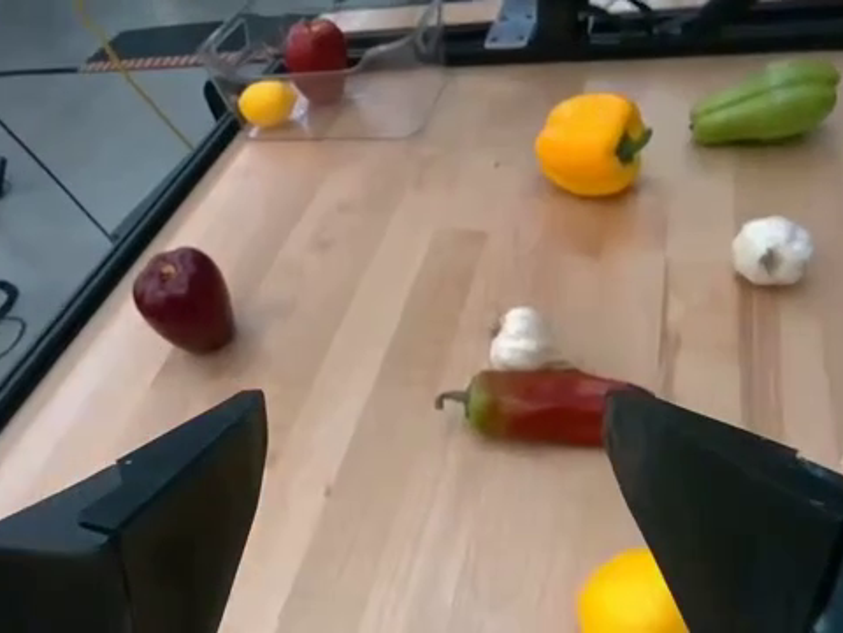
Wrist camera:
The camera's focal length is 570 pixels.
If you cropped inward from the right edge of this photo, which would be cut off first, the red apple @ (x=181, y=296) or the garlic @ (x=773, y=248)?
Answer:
the garlic
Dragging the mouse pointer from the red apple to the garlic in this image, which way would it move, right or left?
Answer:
right
